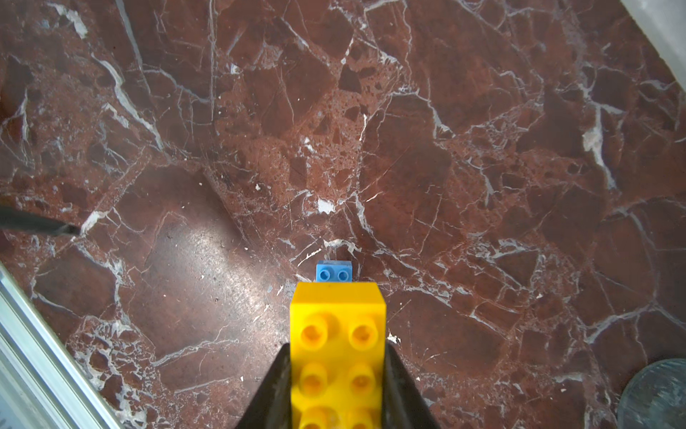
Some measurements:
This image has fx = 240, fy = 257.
To point directly at the yellow brick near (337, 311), which way does the arm need to shift in the wrist camera view, upward or downward? Tell me briefly.
=> Up, in its own frame.
From where this photo was taken, how far away is the yellow brick in centimeters? A rough figure will do. Tell me briefly.
=> I'd estimate 8 cm.
